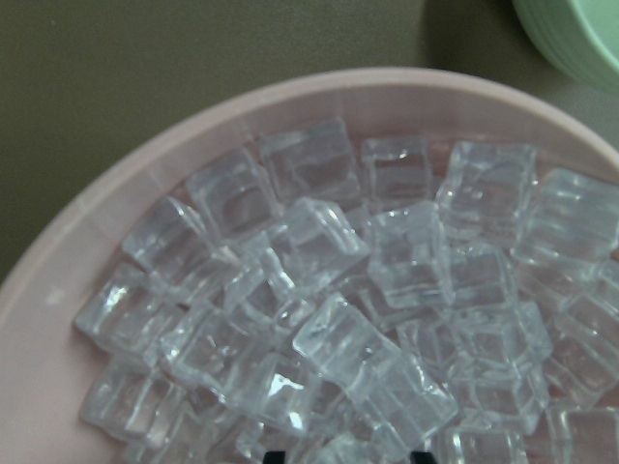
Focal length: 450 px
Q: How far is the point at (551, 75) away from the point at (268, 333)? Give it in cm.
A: 18.1
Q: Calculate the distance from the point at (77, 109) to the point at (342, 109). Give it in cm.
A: 11.2
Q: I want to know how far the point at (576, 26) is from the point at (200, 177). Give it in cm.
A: 13.6
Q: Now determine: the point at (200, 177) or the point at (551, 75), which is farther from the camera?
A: point at (551, 75)
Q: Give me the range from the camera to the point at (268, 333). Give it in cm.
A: 14.1
